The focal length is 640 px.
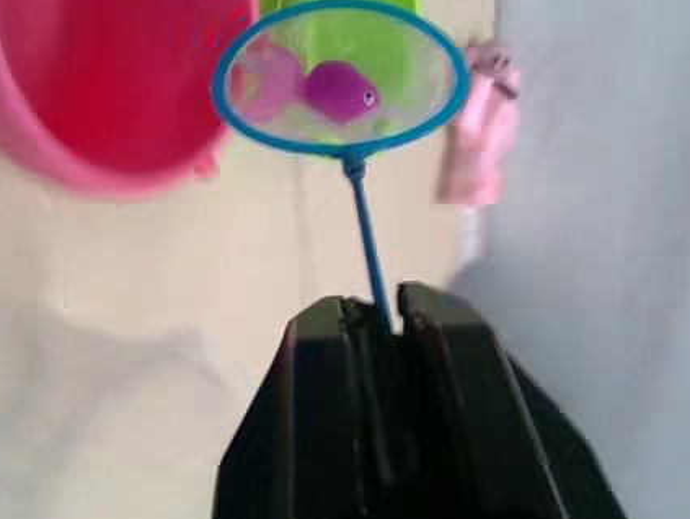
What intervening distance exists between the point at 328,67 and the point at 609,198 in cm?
60.2

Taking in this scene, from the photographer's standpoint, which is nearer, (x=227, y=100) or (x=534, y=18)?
(x=227, y=100)

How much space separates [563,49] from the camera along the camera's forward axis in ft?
2.213

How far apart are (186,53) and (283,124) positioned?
6.6 centimetres

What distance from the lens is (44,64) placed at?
23.0 cm

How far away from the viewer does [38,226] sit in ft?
0.804

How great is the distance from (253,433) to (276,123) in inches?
5.70

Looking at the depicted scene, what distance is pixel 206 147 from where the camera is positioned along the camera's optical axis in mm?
227

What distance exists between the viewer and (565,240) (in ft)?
2.515

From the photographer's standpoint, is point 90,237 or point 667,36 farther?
point 667,36

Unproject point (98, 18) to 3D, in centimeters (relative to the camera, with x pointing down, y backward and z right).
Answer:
(-8.9, -23.5, -9.1)

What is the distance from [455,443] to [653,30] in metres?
0.673

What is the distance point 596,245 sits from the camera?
75.2cm

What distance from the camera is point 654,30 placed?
24.45 inches

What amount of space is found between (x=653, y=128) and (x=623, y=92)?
48 mm

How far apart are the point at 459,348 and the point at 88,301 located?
243 mm

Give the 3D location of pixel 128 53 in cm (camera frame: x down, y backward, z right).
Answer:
(-7.7, -23.7, -8.1)

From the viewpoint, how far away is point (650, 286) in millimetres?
741

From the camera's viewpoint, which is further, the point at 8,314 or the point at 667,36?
the point at 667,36

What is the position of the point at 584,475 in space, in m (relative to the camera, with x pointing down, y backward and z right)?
(0.021, -0.061, 0.023)

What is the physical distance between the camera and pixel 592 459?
6.3 cm
